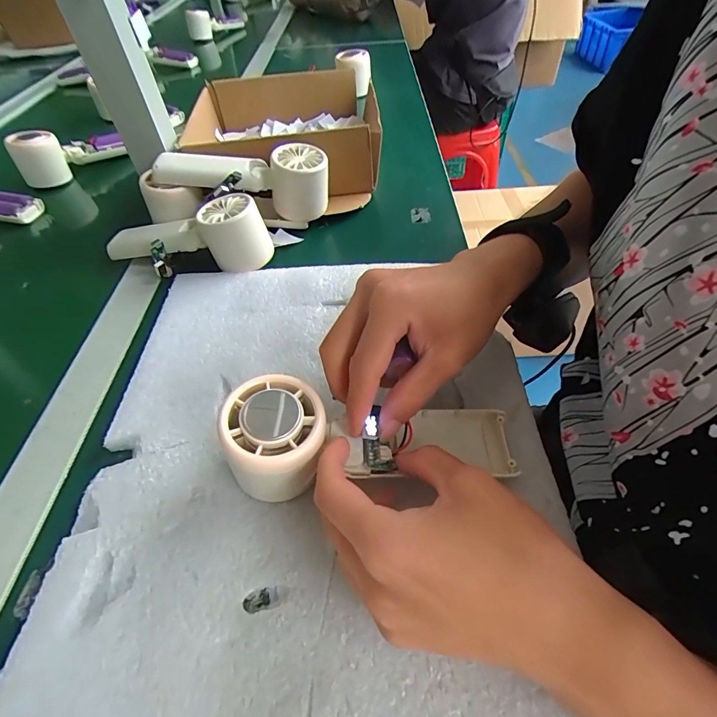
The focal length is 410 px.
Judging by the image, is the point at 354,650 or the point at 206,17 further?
the point at 206,17

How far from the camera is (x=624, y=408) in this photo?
0.762 ft

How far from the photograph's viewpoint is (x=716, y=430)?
204mm

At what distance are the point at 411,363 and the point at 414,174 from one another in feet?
1.237

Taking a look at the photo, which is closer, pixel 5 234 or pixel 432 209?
pixel 432 209

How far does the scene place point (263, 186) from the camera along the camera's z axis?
1.307 feet

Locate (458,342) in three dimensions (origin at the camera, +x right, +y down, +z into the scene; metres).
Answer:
(0.054, -0.009, 0.217)

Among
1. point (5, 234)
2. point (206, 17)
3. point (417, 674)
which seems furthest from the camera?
point (206, 17)

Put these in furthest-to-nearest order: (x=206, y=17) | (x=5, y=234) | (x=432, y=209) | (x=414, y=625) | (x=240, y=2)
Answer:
(x=240, y=2)
(x=206, y=17)
(x=5, y=234)
(x=432, y=209)
(x=414, y=625)

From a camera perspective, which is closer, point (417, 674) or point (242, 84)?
point (417, 674)

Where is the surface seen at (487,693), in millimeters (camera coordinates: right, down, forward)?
(56, 147, 177)

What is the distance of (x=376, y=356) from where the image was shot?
0.689 ft

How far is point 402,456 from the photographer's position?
0.223 metres

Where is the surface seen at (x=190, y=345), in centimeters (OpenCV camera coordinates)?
(-13.2, -1.1, 31.8)

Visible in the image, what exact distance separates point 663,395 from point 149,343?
0.350m

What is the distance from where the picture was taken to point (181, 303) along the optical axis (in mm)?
351

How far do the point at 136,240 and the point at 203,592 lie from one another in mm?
329

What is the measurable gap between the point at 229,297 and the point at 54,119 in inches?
29.01

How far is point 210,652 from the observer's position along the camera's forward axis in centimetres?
19.1

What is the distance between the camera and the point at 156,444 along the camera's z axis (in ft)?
0.856

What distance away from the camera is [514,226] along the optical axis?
290 mm

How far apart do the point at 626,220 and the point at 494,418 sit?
0.137 meters

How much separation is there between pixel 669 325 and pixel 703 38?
0.447ft
